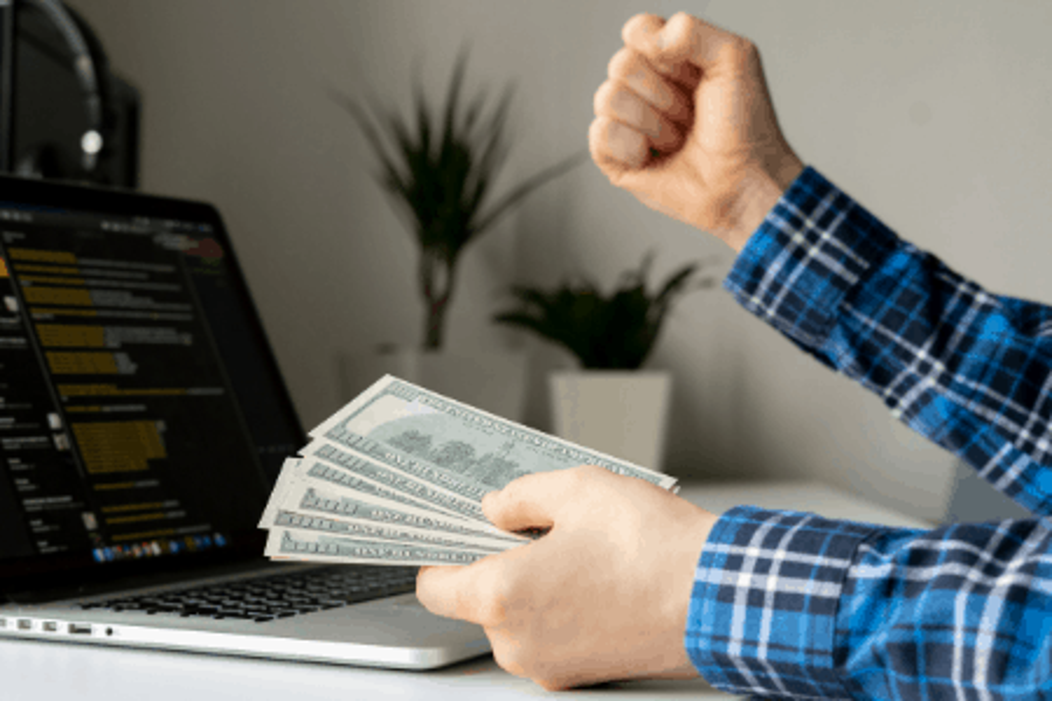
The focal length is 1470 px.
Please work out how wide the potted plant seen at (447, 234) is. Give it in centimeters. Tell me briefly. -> The potted plant seen at (447, 234): about 15.6 centimetres.
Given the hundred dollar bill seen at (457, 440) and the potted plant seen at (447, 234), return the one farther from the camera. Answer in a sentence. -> The potted plant is deeper.
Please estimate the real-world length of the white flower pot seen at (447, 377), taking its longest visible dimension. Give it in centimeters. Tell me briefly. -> Roughly 14.6 centimetres.
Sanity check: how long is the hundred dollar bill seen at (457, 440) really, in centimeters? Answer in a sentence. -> I'd guess 14.3 centimetres.
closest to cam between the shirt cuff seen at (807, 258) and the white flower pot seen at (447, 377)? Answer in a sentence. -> That's the shirt cuff.
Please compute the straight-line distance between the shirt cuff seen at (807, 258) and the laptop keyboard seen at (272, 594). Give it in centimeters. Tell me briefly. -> Around 28.2 centimetres.
